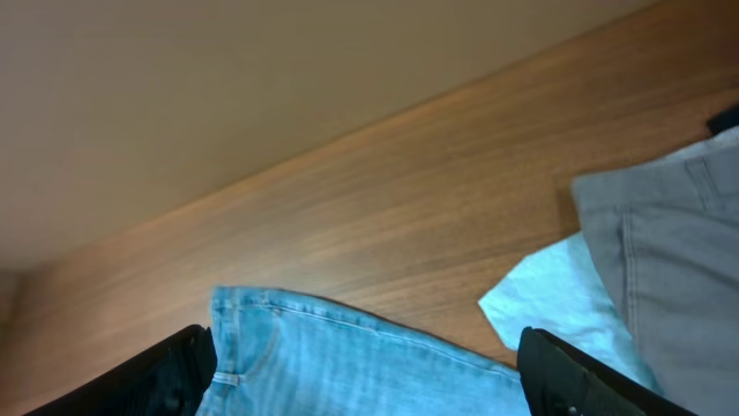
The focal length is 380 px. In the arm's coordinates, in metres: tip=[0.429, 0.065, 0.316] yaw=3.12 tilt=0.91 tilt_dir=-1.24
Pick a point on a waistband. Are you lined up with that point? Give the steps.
Waistband: pixel (320, 309)
Where the gripper would land if lowered vertically: (502, 362)
Error right in the picture ≈ -0.211 m
Error up in the picture ≈ 0.063 m
Picture right, in the arm's axes = (cos(yaw), sin(yaw)) = (cos(3.12), sin(3.12)) = (-1.000, 0.022)
Picture up, in the arm's axes = (-sin(yaw), cos(yaw)) = (-0.022, -1.000)
Move = error right × picture right + error up × picture up = -0.211 × (-1.000, 0.022) + 0.063 × (-0.022, -1.000) = (0.210, -0.068) m
Target = tip + move = (0.429, 0.065) + (0.210, -0.068) = (0.639, -0.003) m
Distance to move = √(0.210² + (-0.068)²) = 0.221 m
Lined up (within 0.02 m)? 0.221 ≥ 0.02, so no
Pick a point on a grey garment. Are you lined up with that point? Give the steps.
Grey garment: pixel (681, 266)
Where the gripper would land if lowered vertically: (502, 362)
Error right in the picture ≈ 0.154 m
Error up in the picture ≈ 0.070 m
Picture right, in the arm's axes = (cos(yaw), sin(yaw)) = (cos(3.12), sin(3.12)) = (-1.000, 0.022)
Picture up, in the arm's axes = (-sin(yaw), cos(yaw)) = (-0.022, -1.000)
Move = error right × picture right + error up × picture up = 0.154 × (-1.000, 0.022) + 0.070 × (-0.022, -1.000) = (-0.156, -0.067) m
Target = tip + move = (0.429, 0.065) + (-0.156, -0.067) = (0.273, -0.002) m
Distance to move = √((-0.156)² + (-0.067)²) = 0.170 m
Lined up (within 0.02 m)? 0.170 ≥ 0.02, so no
